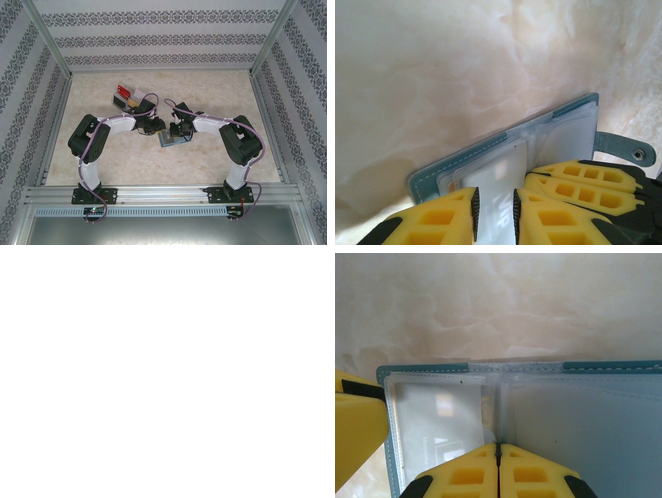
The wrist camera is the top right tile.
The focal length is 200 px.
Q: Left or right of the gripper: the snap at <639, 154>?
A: Right.
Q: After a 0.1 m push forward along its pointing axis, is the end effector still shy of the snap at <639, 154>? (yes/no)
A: No.
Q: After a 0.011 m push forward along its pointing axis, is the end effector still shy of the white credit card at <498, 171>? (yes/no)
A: Yes.
